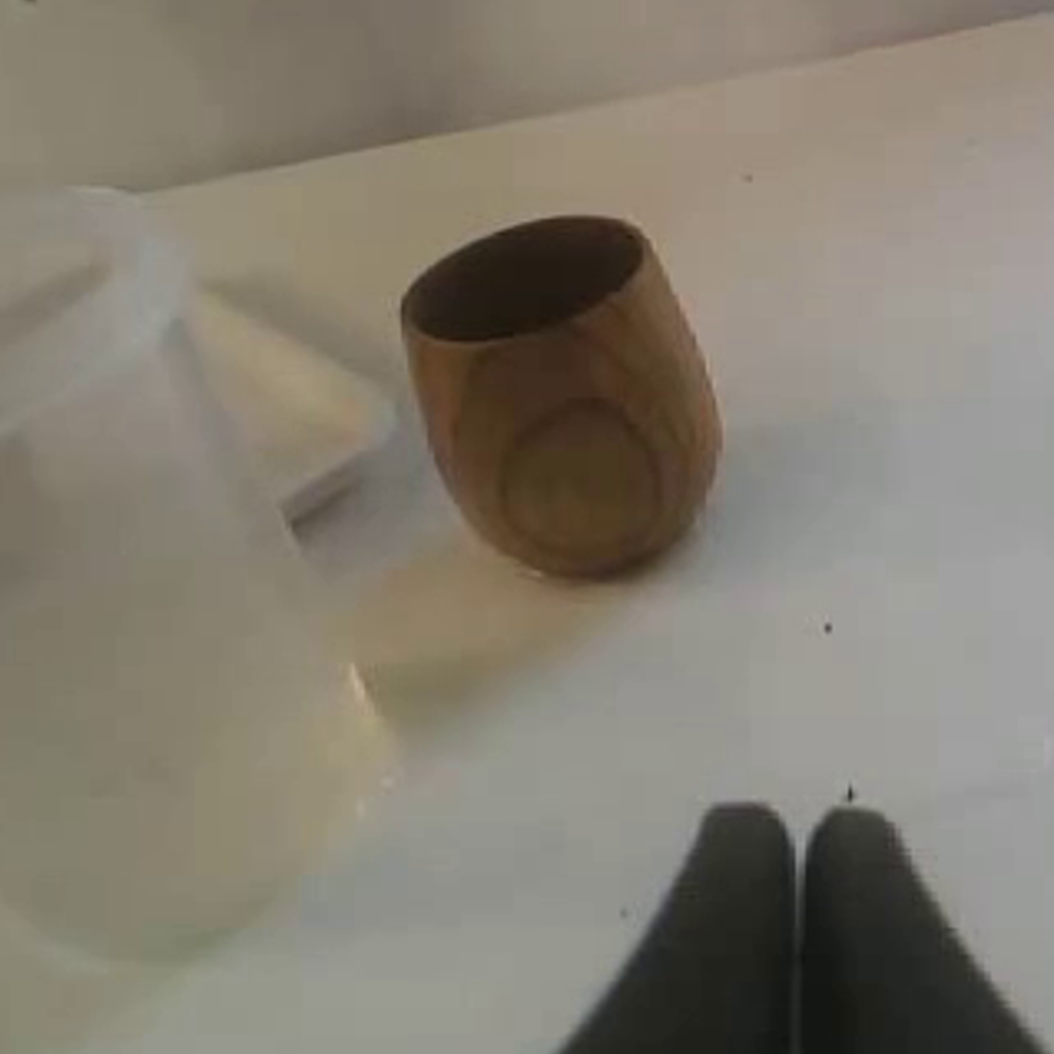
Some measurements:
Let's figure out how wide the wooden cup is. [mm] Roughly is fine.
77 mm
